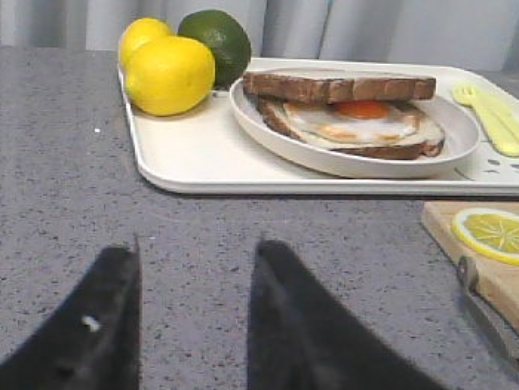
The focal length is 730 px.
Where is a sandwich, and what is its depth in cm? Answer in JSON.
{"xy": [337, 110], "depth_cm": 56.6}
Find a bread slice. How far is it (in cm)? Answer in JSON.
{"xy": [315, 86], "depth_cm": 53.8}
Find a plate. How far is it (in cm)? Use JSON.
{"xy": [463, 135], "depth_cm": 58.0}
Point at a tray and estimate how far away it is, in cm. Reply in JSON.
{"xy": [193, 153], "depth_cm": 54.1}
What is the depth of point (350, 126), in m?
0.547
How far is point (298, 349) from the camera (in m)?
0.089
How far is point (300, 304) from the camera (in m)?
0.097
